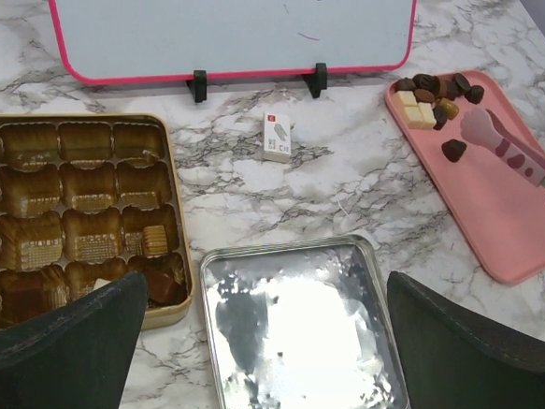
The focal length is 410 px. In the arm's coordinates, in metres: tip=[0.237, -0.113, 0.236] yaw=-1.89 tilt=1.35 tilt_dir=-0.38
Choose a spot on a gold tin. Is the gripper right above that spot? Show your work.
Gold tin: pixel (46, 189)
Where the gripper would land: (199, 369)
Error right in the picture ≈ -0.144 m
Error up in the picture ≈ 0.133 m
Picture right, in the arm's axes = (cos(yaw), sin(yaw)) = (cos(-1.89), sin(-1.89)) = (-0.314, -0.949)
Picture up, in the arm's axes = (-sin(yaw), cos(yaw)) = (0.949, -0.314)
Move = error right * picture right + error up * picture up = -0.144 * (-0.314, -0.949) + 0.133 * (0.949, -0.314) = (0.171, 0.095) m
Target = tip + move = (0.237, -0.113) + (0.171, 0.095) = (0.408, -0.018) m
Length of the move = sqrt(0.171^2 + 0.095^2) = 0.196 m
Lined up (within 0.02 m)? 0.196 >= 0.02, so no
